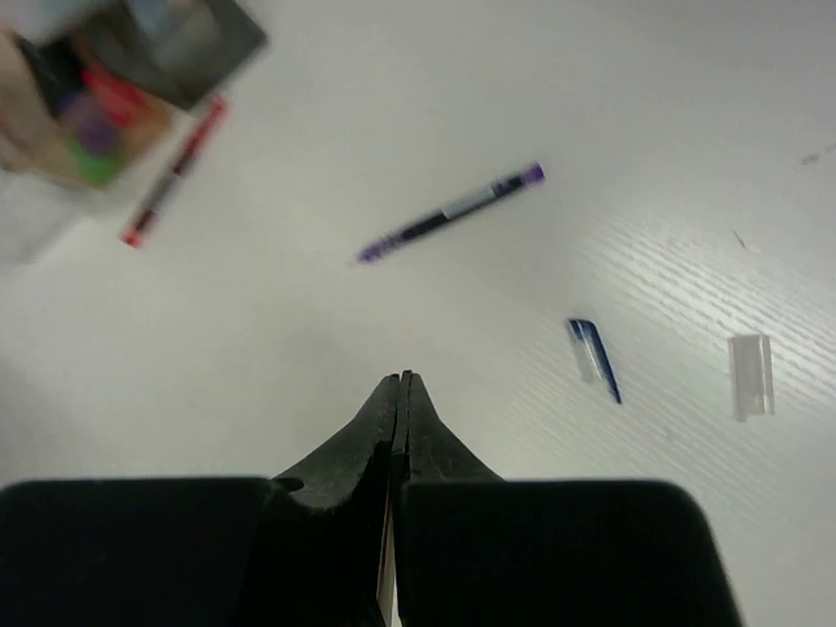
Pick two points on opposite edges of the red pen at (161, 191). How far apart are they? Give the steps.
Physical span ≈ 11.5 cm
Edges: (129, 243), (222, 98)
Apparent span = sqrt((222 - 129)^2 + (243 - 98)^2) = 172 px
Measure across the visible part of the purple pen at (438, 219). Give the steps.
Physical span ≈ 11.7 cm
Edges: (356, 259), (542, 170)
Apparent span = sqrt((542 - 356)^2 + (259 - 170)^2) = 206 px
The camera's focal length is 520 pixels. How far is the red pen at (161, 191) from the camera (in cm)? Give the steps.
Depth = focal length * physical span / apparent span = 520 * 11.5 / 172 = 34.8 cm
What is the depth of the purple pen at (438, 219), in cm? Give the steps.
Depth = focal length * physical span / apparent span = 520 * 11.7 / 206 = 29.5 cm
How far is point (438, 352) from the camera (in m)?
0.297
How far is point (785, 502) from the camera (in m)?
0.255
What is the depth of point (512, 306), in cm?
28.7
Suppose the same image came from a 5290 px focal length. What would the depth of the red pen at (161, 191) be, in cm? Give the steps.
Depth = focal length * physical span / apparent span = 5290 * 11.5 / 172 = 353.7 cm
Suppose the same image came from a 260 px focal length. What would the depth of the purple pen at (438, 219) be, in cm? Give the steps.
Depth = focal length * physical span / apparent span = 260 * 11.7 / 206 = 14.8 cm
